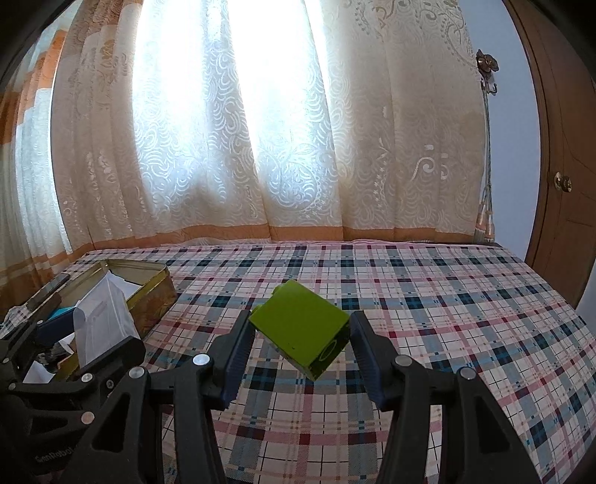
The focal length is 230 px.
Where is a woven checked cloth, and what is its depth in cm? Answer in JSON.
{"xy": [452, 306], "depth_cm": 24.2}
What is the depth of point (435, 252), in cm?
37.6
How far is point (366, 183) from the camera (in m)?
0.390
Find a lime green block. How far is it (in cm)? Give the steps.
Position in the image: (307, 328)
Opposite edges: (279, 351), (324, 298)
Apparent size = sqrt((324 - 279)^2 + (351 - 298)^2) = 70 px
Real size ≈ 3.2 cm
Distance from the camera = focal length * real size / apparent size = 230 * 3.2 / 70 = 10.5 cm
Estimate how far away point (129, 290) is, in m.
0.300
